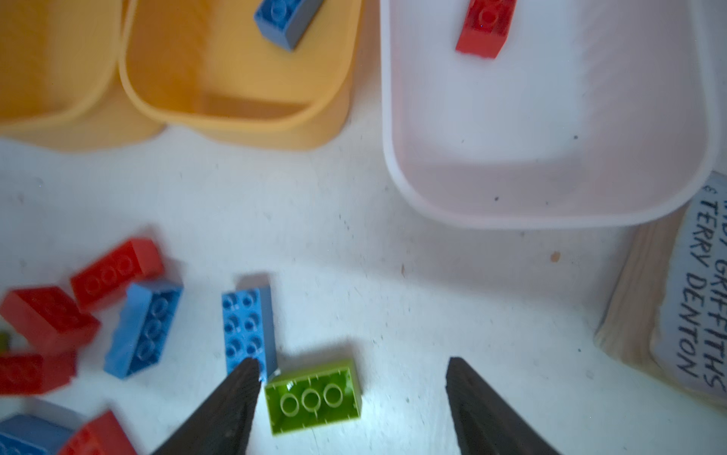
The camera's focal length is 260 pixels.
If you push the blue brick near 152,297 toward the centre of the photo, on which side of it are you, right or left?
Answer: left
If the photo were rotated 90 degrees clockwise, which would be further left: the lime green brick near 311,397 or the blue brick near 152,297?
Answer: the lime green brick
